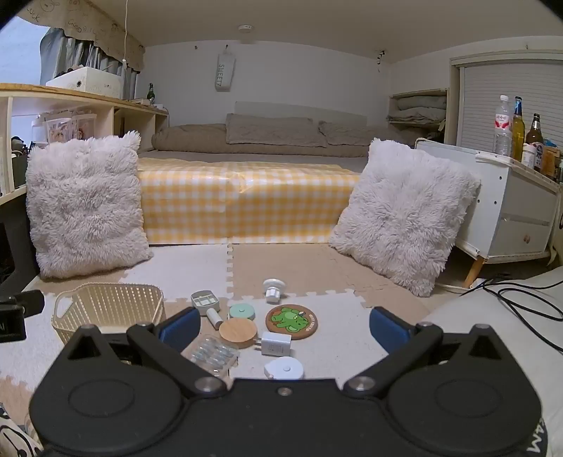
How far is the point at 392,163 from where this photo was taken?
652 millimetres

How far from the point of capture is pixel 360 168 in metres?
1.734

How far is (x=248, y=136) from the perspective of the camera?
5.613 feet

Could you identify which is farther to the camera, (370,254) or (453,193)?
(370,254)

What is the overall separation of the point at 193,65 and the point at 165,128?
0.623 meters

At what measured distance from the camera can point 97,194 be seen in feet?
1.723

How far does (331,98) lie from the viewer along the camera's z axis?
6.535 feet

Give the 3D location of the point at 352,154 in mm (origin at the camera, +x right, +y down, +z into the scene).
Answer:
(493, -673, 1848)

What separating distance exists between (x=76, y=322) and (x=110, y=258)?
0.860 feet

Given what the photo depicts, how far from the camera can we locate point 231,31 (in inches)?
57.71

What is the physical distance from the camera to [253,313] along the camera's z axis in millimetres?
488

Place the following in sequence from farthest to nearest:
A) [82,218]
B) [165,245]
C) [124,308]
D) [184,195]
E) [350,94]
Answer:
1. [350,94]
2. [165,245]
3. [184,195]
4. [82,218]
5. [124,308]

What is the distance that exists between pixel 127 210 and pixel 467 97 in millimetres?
1945

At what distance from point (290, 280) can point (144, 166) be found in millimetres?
608

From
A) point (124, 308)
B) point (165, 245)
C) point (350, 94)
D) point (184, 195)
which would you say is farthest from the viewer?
point (350, 94)

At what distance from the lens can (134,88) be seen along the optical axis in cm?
162.3

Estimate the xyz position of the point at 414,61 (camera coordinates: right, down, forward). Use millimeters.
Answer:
(1046, -1503, 1576)

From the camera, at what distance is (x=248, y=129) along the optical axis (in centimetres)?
175.0

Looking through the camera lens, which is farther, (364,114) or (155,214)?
(364,114)

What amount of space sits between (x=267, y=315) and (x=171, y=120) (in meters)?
1.973

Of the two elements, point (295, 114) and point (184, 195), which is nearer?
point (184, 195)

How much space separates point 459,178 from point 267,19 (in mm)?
1680

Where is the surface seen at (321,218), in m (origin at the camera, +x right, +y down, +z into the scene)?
(0.108, -0.083, 0.825)
